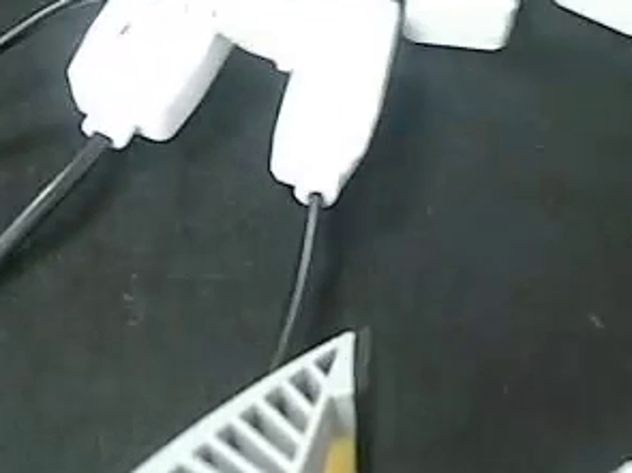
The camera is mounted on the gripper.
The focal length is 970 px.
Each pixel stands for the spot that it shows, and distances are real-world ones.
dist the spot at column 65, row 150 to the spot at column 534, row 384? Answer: Around 0.133 m
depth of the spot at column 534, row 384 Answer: Around 0.236 m
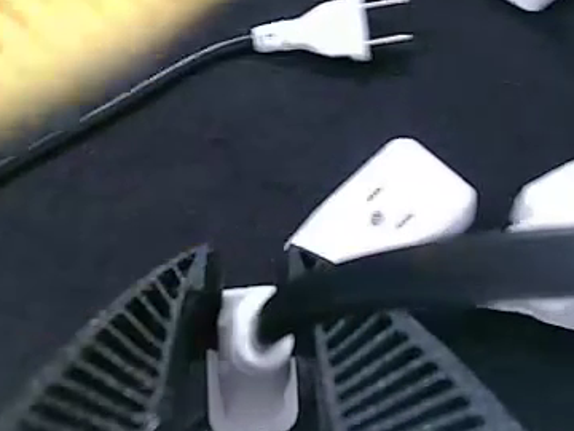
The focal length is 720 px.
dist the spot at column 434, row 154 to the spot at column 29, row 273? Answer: Around 0.131 m
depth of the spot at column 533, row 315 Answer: Around 0.197 m
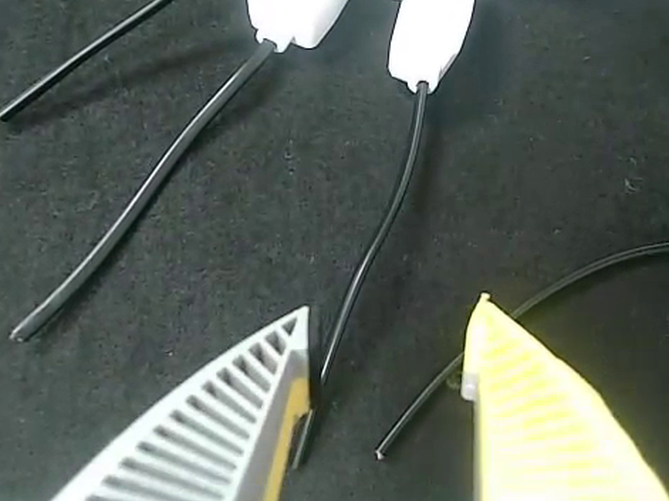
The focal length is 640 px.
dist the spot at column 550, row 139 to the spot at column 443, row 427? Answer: Around 0.105 m
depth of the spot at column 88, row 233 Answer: Around 0.211 m
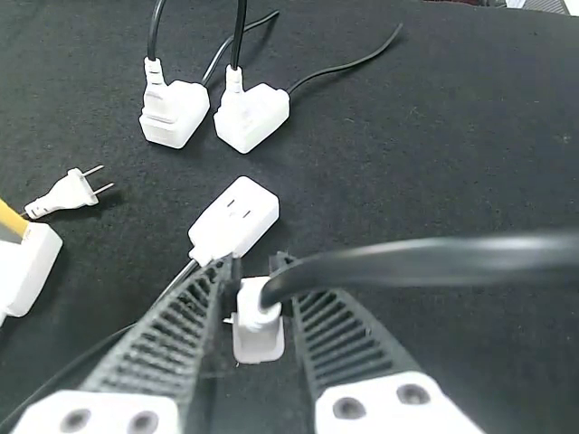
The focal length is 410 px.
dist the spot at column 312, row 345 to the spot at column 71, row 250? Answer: Around 0.193 m
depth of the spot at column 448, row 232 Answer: Around 0.238 m
